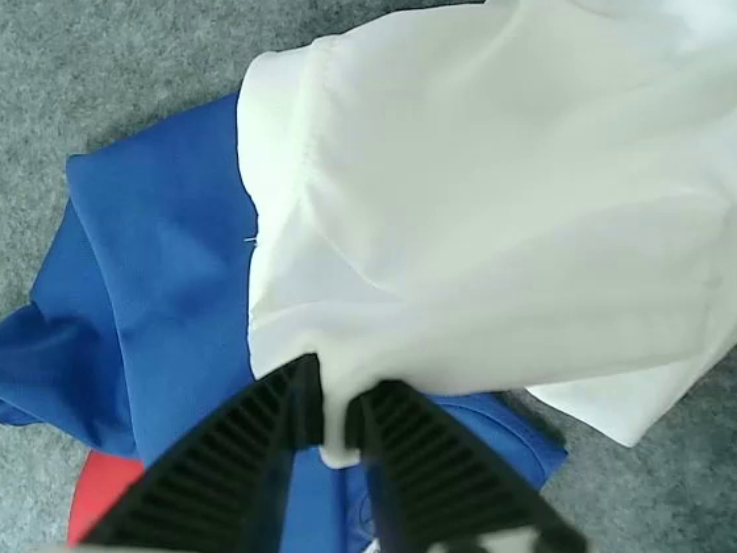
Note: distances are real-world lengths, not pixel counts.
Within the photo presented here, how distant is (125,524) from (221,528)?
13 mm

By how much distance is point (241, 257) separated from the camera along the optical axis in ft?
0.791

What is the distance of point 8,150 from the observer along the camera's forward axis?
291mm

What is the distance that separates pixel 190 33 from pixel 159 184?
0.234 ft

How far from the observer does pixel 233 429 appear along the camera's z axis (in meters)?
0.103

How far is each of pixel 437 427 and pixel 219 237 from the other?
16.2cm

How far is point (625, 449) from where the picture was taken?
240 millimetres

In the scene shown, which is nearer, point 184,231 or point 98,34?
point 184,231

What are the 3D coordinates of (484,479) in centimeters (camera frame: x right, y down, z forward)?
(1.8, 3.1, 9.3)

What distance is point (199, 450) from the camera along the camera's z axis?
0.097m

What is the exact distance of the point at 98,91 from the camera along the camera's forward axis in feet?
0.906

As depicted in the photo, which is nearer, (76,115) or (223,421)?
(223,421)

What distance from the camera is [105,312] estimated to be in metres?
0.269

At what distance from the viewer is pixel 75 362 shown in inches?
10.47

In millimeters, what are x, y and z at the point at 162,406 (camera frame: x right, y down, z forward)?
(-83, 52, 240)

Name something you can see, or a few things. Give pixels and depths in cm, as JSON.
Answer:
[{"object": "blue shirt", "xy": [155, 283], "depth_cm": 24.7}]

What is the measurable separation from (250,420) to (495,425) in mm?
153

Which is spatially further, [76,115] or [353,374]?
[76,115]
